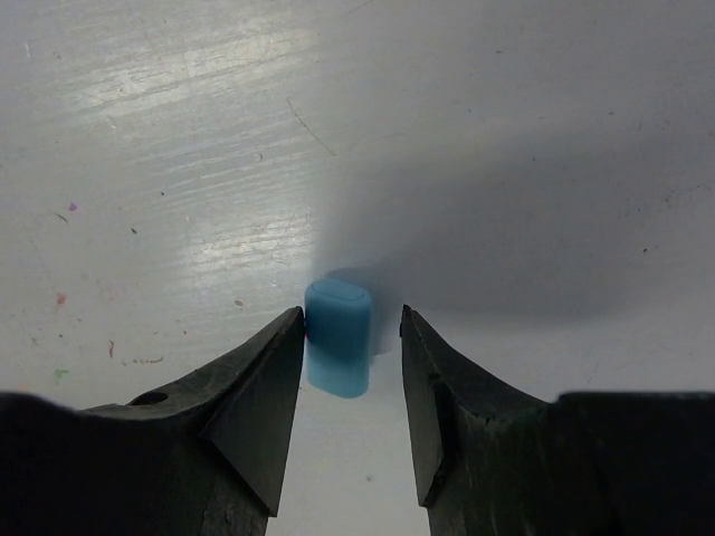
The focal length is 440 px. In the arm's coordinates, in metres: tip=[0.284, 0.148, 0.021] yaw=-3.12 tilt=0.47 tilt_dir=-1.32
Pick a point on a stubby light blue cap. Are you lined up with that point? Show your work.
Stubby light blue cap: at (337, 335)
Spot straight below the gripper: (350, 320)
Offset right in the image ≈ -0.003 m
Offset up in the image ≈ -0.004 m
Image right, in the arm's axes = (cos(yaw), sin(yaw)) = (cos(-3.12), sin(-3.12)) = (-1.000, -0.022)
Image up, in the arm's axes = (-sin(yaw), cos(yaw)) = (0.022, -1.000)
Move = offset right × image right + offset up × image up = -0.003 × (-1.000, -0.022) + (-0.004) × (0.022, -1.000) = (0.003, 0.004) m
Goal = tip + move = (0.284, 0.148) + (0.003, 0.004) = (0.287, 0.152) m
Length of the move = √(0.003² + 0.004²) = 0.005 m
Lined up (within 0.02 m)? 0.005 < 0.02, so yes
